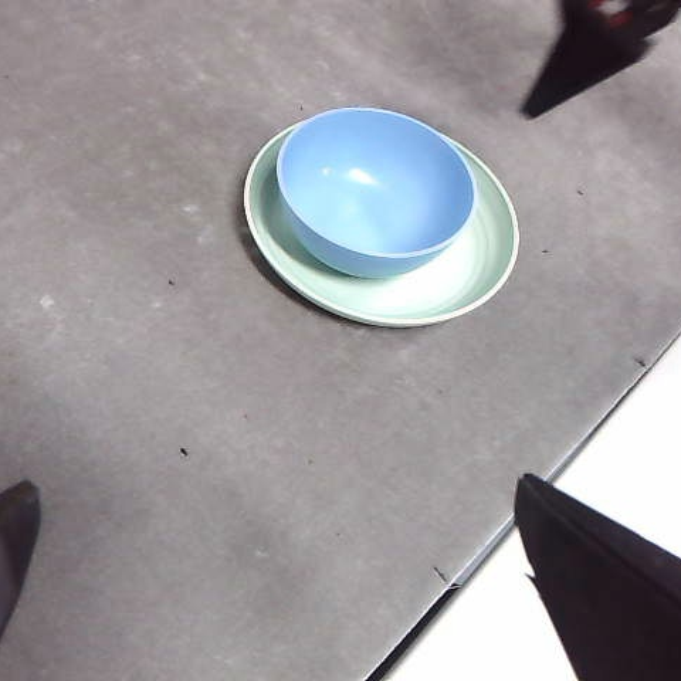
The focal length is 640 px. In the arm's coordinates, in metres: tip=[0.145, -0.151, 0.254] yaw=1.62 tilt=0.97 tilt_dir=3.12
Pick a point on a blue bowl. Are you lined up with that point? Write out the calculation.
Blue bowl: pixel (378, 190)
Where the gripper would land, going straight down: (237, 679)
Offset right in the image ≈ 0.094 m
Offset up in the image ≈ 0.329 m
Image right, in the arm's axes = (cos(yaw), sin(yaw)) = (cos(1.62), sin(1.62)) = (-0.049, 0.999)
Image up, in the arm's axes = (-sin(yaw), cos(yaw)) = (-0.999, -0.049)
Move = offset right × image right + offset up × image up = 0.094 × (-0.049, 0.999) + 0.329 × (-0.999, -0.049) = (-0.333, 0.078) m
Goal = tip + move = (0.145, -0.151) + (-0.333, 0.078) = (-0.188, -0.073) m
Length of the move = √((-0.333)² + 0.078²) = 0.342 m
Lined up (within 0.02 m)? 0.342 ≥ 0.02, so no
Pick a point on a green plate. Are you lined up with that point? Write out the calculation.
Green plate: pixel (460, 280)
Where the gripper would land, going straight down: (237, 679)
Offset right in the image ≈ 0.152 m
Offset up in the image ≈ 0.259 m
Image right, in the arm's axes = (cos(yaw), sin(yaw)) = (cos(1.62), sin(1.62)) = (-0.049, 0.999)
Image up, in the arm's axes = (-sin(yaw), cos(yaw)) = (-0.999, -0.049)
Move = offset right × image right + offset up × image up = 0.152 × (-0.049, 0.999) + 0.259 × (-0.999, -0.049) = (-0.266, 0.139) m
Goal = tip + move = (0.145, -0.151) + (-0.266, 0.139) = (-0.121, -0.012) m
Length of the move = √((-0.266)² + 0.139²) = 0.300 m
Lined up (within 0.02 m)? 0.300 ≥ 0.02, so no
